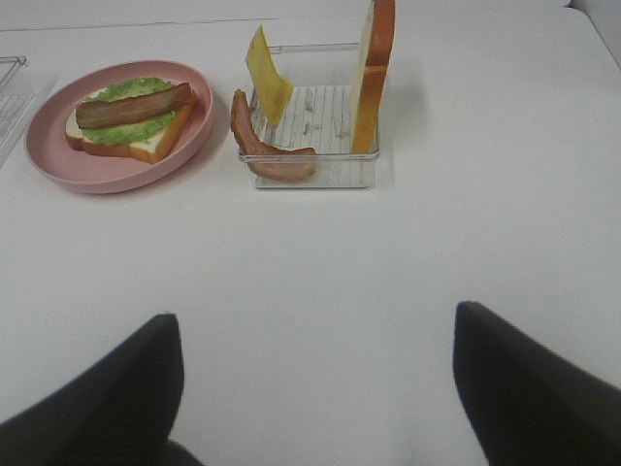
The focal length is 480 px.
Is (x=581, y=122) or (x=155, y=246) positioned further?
(x=581, y=122)

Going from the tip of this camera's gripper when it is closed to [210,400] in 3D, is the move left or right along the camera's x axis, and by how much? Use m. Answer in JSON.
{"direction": "left", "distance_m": 0.072}

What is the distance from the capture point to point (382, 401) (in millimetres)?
341

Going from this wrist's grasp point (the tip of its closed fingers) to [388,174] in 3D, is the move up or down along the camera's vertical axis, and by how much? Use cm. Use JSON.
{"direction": "up", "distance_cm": 7.2}

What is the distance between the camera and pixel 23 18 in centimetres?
73.0

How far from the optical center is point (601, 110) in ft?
1.707

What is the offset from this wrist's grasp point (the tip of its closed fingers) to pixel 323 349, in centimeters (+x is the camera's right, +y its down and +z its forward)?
(1.0, 7.1, 24.9)

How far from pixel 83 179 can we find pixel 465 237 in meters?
0.379

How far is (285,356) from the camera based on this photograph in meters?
0.368

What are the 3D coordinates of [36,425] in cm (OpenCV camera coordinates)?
(-4.0, 3.0, 7.1)

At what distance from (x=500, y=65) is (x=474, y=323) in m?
0.552

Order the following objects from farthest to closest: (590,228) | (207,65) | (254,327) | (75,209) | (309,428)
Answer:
(207,65) → (75,209) → (590,228) → (254,327) → (309,428)

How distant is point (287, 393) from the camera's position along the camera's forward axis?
1.149 ft

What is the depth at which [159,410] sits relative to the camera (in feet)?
0.330

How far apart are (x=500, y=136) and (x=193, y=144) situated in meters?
0.316

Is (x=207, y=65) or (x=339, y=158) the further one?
(x=207, y=65)

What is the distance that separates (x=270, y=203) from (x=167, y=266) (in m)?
0.112

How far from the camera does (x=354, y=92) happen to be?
1.610 ft

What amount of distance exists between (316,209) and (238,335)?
0.142 metres

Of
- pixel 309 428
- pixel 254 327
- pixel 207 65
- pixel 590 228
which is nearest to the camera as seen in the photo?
pixel 309 428

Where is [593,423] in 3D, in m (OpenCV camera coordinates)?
(0.039, 0.028, 0.067)

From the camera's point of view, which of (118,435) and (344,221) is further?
(344,221)

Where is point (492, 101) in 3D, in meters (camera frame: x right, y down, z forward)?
(0.202, -0.127, 0.542)

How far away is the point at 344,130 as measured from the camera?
53.1 centimetres

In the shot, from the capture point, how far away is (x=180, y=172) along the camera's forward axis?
19.86 inches

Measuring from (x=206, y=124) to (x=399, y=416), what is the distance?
1.115 feet

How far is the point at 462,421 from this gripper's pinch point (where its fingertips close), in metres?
0.256
